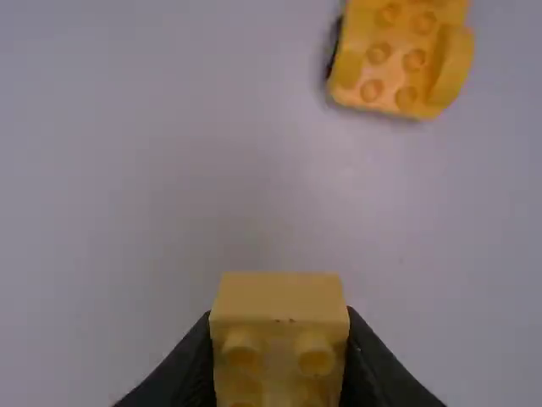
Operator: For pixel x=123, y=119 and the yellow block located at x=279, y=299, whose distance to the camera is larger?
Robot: Pixel x=123, y=119
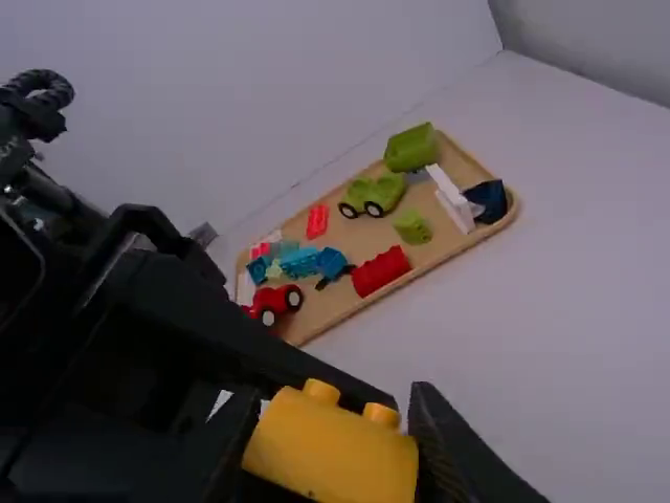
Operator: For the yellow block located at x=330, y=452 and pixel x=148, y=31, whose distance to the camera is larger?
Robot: Pixel x=148, y=31
